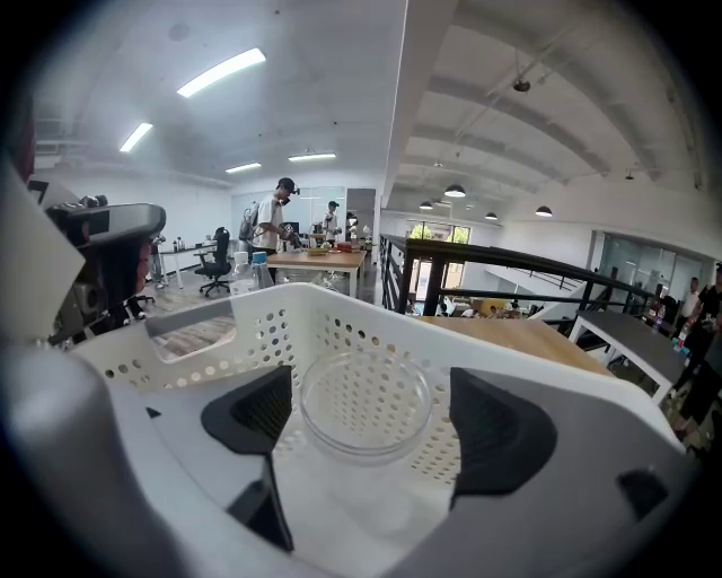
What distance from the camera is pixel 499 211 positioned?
541.7 centimetres

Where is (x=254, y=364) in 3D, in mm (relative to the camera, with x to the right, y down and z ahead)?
(-126, 85, 164)

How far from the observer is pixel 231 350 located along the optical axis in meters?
0.143

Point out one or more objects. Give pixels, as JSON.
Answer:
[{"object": "clear cup", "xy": [364, 388]}]

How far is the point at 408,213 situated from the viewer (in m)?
6.409

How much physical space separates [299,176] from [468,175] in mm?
5455

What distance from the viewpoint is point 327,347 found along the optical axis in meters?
0.193

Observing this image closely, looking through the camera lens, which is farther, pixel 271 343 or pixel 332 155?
pixel 332 155

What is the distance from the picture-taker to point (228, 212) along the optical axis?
17.421 feet

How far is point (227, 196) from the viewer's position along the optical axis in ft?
16.802

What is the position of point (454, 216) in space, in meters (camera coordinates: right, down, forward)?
(3.358, -2.768, 5.921)

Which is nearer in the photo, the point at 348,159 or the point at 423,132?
the point at 423,132

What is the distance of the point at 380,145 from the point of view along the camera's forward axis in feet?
12.741

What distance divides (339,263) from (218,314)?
130.2cm

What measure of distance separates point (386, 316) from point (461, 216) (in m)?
7.332

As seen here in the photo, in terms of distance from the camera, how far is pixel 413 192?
595.9cm

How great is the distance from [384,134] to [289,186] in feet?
11.126

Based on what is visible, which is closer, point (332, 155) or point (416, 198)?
point (332, 155)
